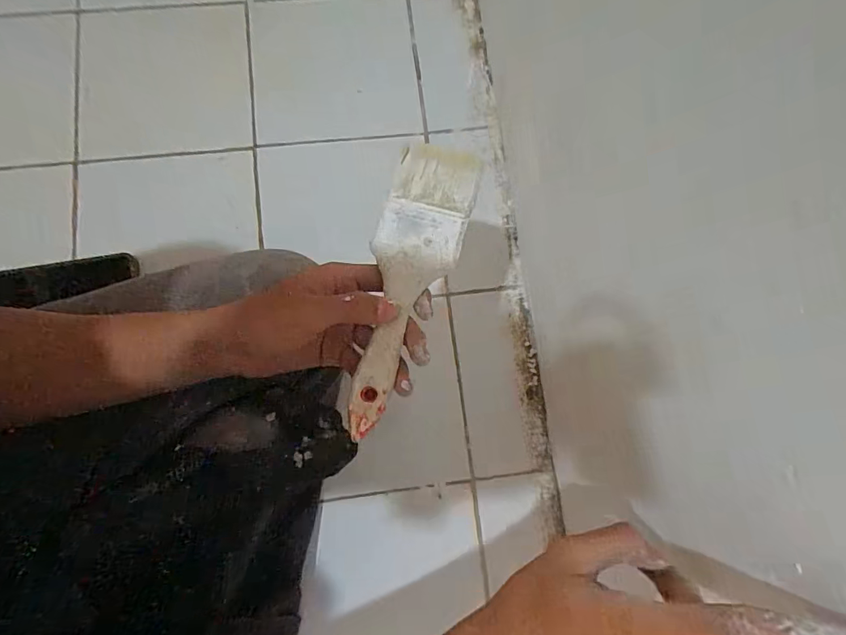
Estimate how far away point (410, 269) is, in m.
0.301
